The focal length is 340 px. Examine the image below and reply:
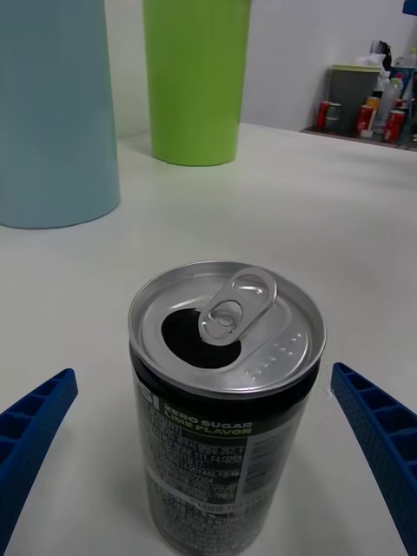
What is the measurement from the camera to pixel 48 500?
144 millimetres

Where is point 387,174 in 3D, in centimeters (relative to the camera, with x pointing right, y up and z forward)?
(29.4, 17.3, 55.4)

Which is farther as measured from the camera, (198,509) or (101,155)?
(101,155)

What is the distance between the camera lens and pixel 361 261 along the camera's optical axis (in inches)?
12.44

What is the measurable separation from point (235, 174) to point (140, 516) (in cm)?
47.4

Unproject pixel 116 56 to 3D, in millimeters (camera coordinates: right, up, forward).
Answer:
(-164, 403, 612)

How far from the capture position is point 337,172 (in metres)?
0.55

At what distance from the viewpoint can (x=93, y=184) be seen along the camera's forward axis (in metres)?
0.36

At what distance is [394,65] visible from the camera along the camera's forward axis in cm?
211.1

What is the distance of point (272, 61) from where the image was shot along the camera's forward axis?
3.401 feet

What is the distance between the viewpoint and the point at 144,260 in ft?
1.02

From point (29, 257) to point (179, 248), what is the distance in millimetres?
138

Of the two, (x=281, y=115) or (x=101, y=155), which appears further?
(x=281, y=115)

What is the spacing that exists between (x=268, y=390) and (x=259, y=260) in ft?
0.80

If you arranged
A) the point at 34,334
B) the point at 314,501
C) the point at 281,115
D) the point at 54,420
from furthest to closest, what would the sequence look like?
1. the point at 281,115
2. the point at 34,334
3. the point at 314,501
4. the point at 54,420

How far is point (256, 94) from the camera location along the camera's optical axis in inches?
40.59

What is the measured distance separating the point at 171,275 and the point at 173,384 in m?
0.04

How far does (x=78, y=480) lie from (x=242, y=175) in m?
0.47

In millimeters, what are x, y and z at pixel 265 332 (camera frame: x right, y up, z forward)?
(15, -14, 90)

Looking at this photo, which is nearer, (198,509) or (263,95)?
(198,509)

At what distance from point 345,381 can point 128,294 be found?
178mm

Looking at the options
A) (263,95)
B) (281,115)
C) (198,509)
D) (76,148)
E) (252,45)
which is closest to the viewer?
(198,509)

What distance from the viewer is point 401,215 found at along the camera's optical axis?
1.347 feet
